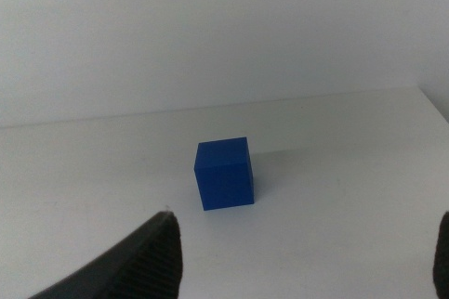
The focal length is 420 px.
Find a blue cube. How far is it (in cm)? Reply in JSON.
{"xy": [223, 162], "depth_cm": 39.4}
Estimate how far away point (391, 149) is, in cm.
48.9
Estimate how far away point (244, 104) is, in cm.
64.3
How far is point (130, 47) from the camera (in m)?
0.59
